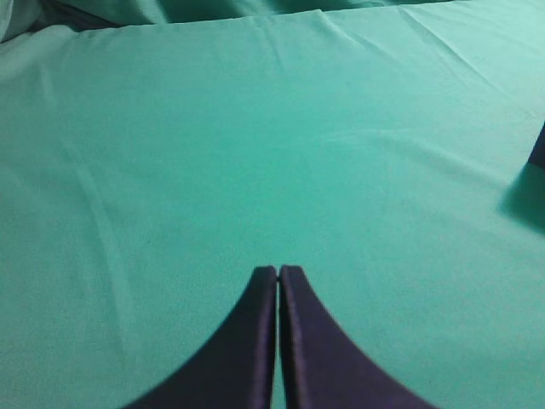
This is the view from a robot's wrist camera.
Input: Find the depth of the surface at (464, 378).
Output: 22.5 centimeters.
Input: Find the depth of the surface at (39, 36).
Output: 56.2 centimeters.
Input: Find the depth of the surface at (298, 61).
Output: 50.0 centimeters.
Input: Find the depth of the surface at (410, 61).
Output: 49.4 centimeters.
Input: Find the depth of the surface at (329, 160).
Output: 36.5 centimeters.
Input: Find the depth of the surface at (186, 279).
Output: 28.2 centimeters.
